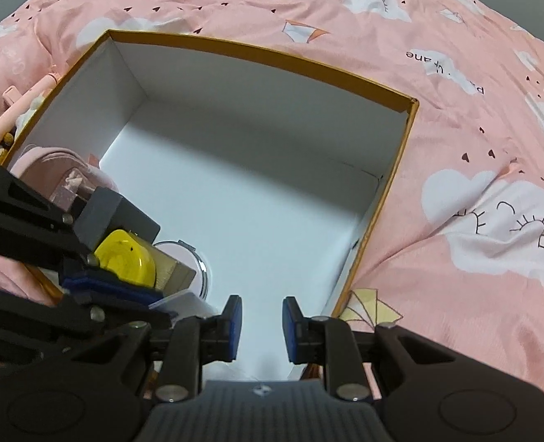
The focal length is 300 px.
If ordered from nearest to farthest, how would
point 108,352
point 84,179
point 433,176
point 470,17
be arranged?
point 108,352 → point 84,179 → point 433,176 → point 470,17

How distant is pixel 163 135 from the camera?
1.058 ft

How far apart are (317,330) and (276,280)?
0.159 metres

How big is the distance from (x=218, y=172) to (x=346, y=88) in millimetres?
151

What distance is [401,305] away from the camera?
18.8 cm

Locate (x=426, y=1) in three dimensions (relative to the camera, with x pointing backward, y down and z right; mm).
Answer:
(-599, -594, 420)

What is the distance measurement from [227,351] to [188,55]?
0.815ft

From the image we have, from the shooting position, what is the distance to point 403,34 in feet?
1.641

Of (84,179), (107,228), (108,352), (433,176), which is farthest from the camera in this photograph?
(433,176)

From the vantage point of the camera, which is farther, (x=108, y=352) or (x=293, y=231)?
(x=293, y=231)

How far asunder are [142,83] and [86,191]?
16.1cm

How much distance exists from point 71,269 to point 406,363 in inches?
5.52

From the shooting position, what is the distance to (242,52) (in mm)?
215

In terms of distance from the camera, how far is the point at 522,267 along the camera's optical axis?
0.218 meters

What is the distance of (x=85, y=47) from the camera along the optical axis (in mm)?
358

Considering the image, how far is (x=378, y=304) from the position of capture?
191 millimetres

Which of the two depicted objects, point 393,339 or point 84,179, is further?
point 84,179

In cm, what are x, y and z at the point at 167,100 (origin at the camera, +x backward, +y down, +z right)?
(-33.7, -14.5, -12.4)

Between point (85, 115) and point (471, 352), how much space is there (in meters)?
0.395

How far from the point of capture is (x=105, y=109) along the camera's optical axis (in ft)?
0.967

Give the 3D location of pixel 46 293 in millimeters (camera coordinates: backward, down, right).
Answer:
(-229, 67, -212)

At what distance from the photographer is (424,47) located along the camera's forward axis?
0.484 m

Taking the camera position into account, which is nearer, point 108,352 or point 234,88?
point 108,352
